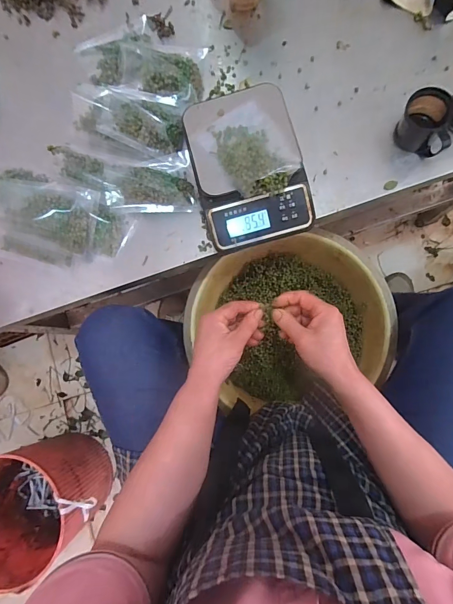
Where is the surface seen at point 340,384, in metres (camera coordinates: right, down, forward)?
(0.134, 0.097, 0.395)

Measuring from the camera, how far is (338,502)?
35.3 centimetres

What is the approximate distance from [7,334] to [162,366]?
752 millimetres

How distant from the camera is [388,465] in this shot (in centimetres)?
37.2

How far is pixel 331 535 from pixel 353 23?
0.707 metres

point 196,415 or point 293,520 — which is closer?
point 293,520

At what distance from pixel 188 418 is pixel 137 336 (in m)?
0.136

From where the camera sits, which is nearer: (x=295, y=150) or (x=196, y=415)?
(x=196, y=415)

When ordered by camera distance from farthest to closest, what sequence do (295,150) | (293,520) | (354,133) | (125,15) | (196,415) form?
(125,15) > (354,133) > (295,150) > (196,415) > (293,520)

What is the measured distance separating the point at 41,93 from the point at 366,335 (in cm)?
71.6

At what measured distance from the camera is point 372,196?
0.504m

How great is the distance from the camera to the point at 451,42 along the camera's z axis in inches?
20.78

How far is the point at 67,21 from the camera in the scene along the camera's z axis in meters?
0.620

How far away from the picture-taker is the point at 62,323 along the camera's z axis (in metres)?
0.782

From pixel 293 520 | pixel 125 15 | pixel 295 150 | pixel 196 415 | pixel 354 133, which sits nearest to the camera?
pixel 293 520

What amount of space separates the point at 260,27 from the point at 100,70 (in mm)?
271

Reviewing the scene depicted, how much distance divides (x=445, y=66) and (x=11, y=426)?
1.273m

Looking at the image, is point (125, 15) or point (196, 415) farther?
point (125, 15)

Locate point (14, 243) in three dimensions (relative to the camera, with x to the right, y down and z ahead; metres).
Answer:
(-0.321, -0.089, 0.535)

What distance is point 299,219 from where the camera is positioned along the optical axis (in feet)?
1.618

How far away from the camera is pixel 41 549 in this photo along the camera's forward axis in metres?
0.834

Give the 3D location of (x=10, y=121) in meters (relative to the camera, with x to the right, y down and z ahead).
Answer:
(-0.353, -0.296, 0.586)

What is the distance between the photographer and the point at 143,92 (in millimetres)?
536
